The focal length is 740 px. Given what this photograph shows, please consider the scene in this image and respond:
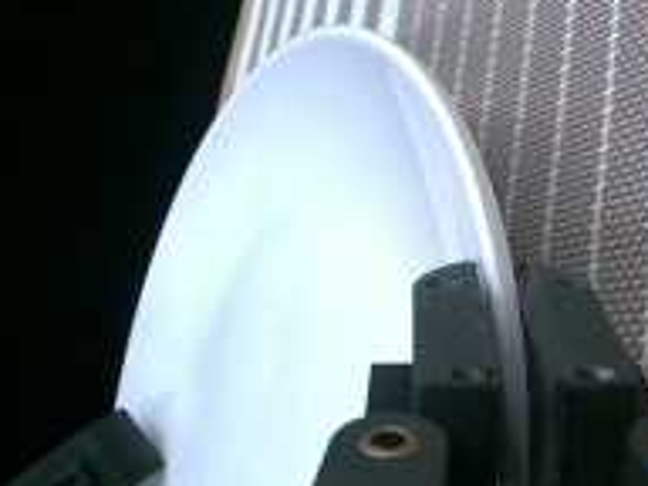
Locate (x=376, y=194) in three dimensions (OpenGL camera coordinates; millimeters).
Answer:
(13, 12, -183)

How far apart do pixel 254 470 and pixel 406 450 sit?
14.9 centimetres

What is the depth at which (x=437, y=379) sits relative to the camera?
0.074 metres

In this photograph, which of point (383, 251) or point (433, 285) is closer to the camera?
point (433, 285)

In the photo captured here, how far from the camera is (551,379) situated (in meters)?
0.072

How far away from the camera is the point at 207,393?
0.239 meters

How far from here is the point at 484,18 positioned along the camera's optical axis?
7.22 inches

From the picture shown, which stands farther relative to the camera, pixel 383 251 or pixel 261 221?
pixel 261 221

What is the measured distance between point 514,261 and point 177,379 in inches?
5.57

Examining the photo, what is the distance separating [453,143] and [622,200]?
0.114 ft

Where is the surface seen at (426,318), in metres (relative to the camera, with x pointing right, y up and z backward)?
(0.012, -0.009, -0.087)

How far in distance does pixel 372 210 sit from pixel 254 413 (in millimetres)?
73

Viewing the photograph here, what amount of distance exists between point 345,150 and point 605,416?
13.3 cm

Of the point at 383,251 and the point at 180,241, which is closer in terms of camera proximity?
the point at 383,251

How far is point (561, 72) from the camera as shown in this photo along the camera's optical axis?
0.150m

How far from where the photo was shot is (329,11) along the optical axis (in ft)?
0.927

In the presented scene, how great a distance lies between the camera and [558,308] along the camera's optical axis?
0.086 meters

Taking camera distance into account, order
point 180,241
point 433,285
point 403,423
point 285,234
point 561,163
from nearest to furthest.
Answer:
point 403,423
point 433,285
point 561,163
point 285,234
point 180,241

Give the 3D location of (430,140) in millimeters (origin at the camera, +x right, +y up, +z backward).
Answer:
(21, 20, -142)

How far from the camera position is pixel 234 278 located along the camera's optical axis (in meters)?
0.240

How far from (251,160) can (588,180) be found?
0.385ft

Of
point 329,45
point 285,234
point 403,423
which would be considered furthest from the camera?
point 285,234

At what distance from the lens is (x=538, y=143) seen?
0.151 metres
